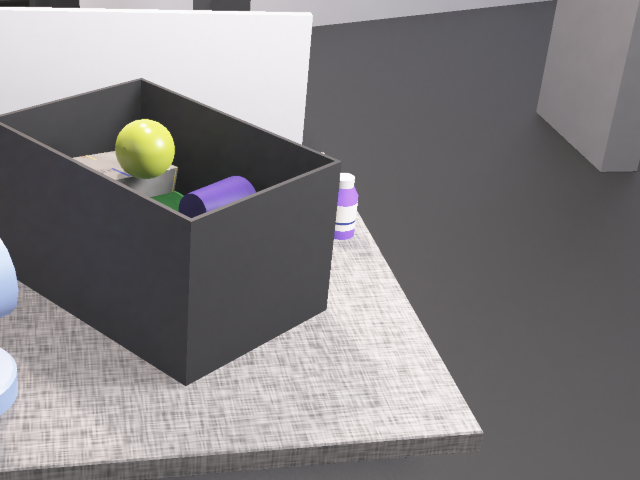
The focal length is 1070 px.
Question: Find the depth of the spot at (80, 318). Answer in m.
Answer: about 1.38m

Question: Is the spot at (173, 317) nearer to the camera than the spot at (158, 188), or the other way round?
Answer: the spot at (173, 317)

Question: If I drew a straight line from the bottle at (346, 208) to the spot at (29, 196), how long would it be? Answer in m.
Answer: about 0.48m

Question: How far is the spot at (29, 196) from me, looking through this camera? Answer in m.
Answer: about 1.37m

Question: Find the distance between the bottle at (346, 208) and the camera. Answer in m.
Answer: about 1.62m

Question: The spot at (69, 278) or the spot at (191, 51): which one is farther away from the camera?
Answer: the spot at (191, 51)

